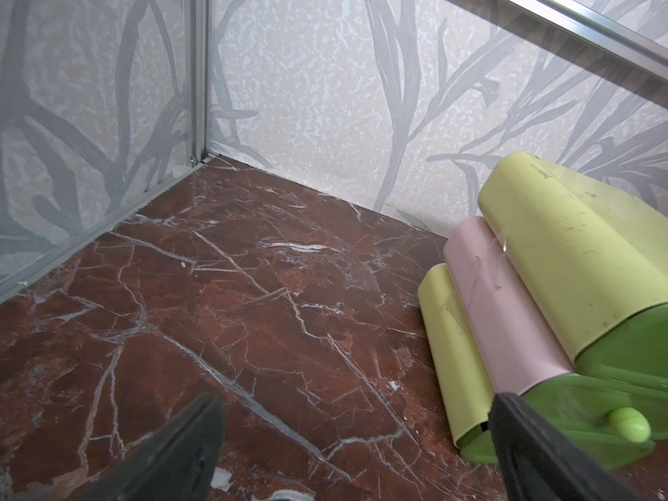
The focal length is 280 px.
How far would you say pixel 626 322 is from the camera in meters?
0.15

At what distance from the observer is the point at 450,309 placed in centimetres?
31.9

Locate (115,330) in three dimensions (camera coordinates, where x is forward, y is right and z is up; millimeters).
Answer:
(277, -199, -69)

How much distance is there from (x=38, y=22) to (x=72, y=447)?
1.186ft

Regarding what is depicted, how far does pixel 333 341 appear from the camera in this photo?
1.079 ft

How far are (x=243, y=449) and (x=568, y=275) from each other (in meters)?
0.28

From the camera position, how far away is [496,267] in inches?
10.14

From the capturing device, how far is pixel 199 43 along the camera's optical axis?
49.0 cm

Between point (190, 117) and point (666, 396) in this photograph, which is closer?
point (666, 396)

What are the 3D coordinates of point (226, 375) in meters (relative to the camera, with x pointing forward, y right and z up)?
(0.271, -0.098, -0.109)

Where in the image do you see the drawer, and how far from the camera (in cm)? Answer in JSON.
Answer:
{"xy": [565, 260], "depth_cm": 18.8}

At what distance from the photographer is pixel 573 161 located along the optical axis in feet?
1.70

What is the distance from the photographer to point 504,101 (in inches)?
19.06

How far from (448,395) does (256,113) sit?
0.55m

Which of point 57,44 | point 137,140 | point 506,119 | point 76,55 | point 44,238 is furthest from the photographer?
point 506,119

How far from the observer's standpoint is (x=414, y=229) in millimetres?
589

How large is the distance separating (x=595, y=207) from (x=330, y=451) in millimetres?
289

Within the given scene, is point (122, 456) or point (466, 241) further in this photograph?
point (466, 241)
